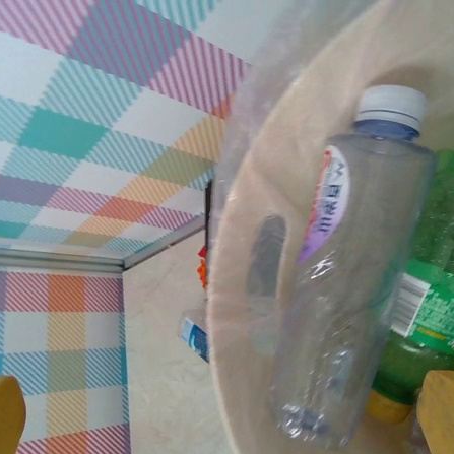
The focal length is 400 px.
Query: In a NumPy image array indexed as img[row, col] with row 0 at the top, is the row index of the yellow cap at (386,410) smaller than that of the green bottle at (445,299)?
a: no
b: yes
Result: a
Query: Would shifting the gripper to the right, as the camera sees it, shrink its sideways misalignment with the green bottle at (445,299)?
a: no
b: yes
Result: b
